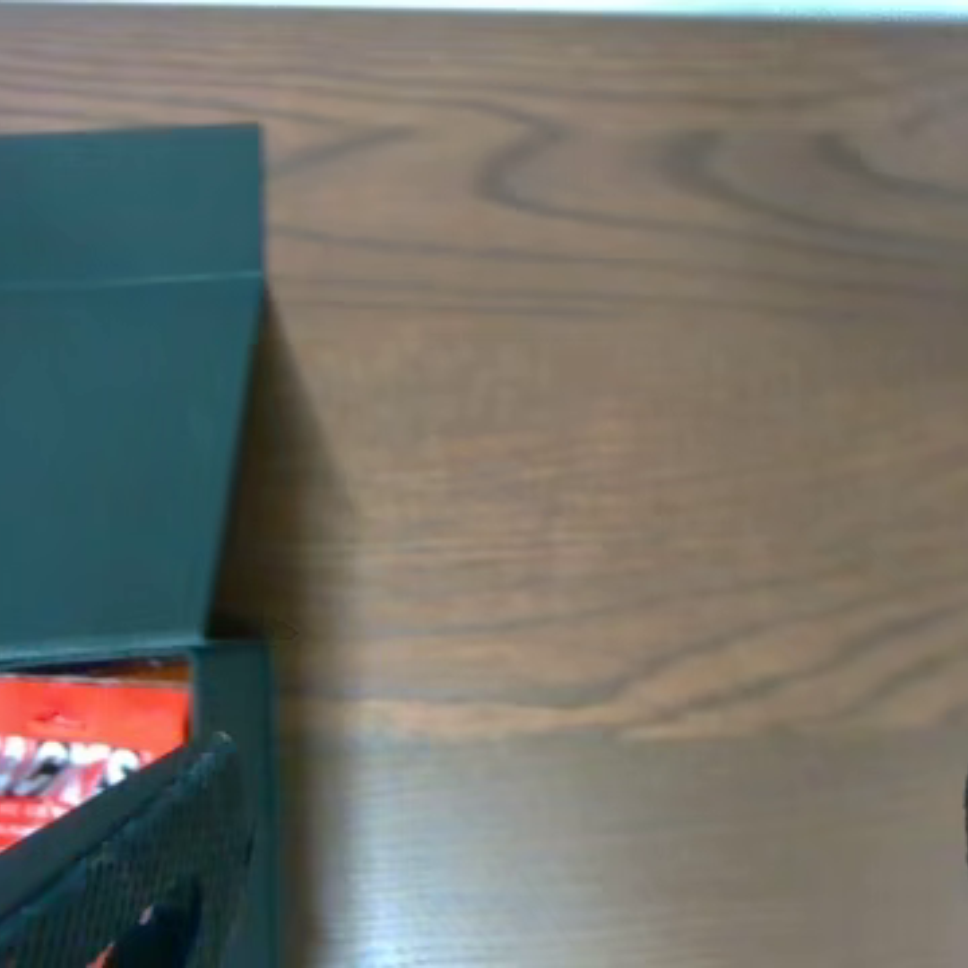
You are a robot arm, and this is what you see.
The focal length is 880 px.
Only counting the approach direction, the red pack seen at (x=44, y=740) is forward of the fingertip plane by 169 mm.
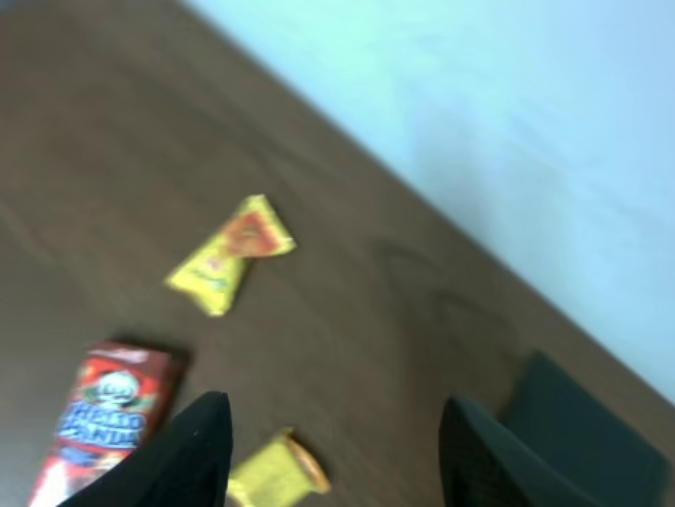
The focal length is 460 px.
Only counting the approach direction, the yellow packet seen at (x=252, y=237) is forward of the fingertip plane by 353 mm.
